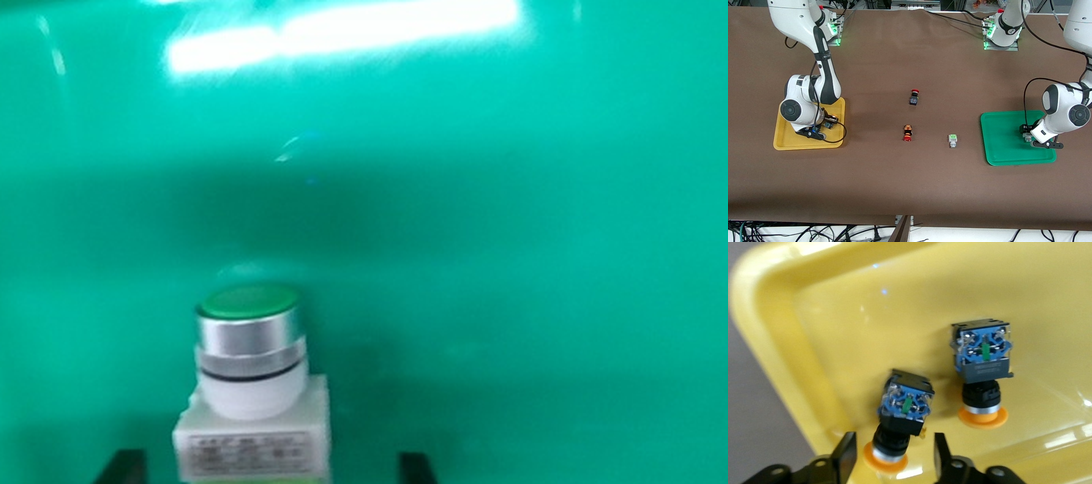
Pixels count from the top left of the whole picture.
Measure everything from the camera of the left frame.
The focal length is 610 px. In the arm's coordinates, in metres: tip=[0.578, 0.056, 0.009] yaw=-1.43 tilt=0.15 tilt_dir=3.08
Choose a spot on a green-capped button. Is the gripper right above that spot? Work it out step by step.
Green-capped button: at (254, 425)
Spot straight below the gripper: (270, 478)
Offset right in the picture ≈ -0.002 m
Offset up in the picture ≈ 0.021 m
Picture right, in the arm's axes = (cos(yaw), sin(yaw)) = (cos(-1.43), sin(-1.43)) = (0.140, -0.990)
Picture up, in the arm's axes = (-sin(yaw), cos(yaw)) = (0.990, 0.140)
Move = offset right × picture right + offset up × picture up = -0.002 × (0.140, -0.990) + 0.021 × (0.990, 0.140) = (0.021, 0.005) m
Target = tip + move = (0.578, 0.056) + (0.021, 0.005) = (0.599, 0.061) m
Length of the move = √(0.021² + 0.005²) = 0.022 m
Lined up (within 0.02 m)? 0.022 ≥ 0.02, so no
